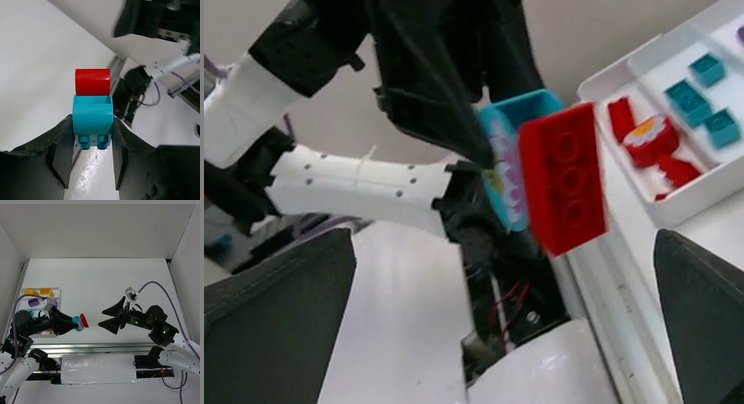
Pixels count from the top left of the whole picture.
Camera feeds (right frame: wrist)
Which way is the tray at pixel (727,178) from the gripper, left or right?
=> Right.
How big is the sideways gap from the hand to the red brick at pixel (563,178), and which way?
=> Right 2.3 centimetres.
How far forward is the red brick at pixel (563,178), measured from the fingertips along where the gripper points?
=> 5.9 centimetres.
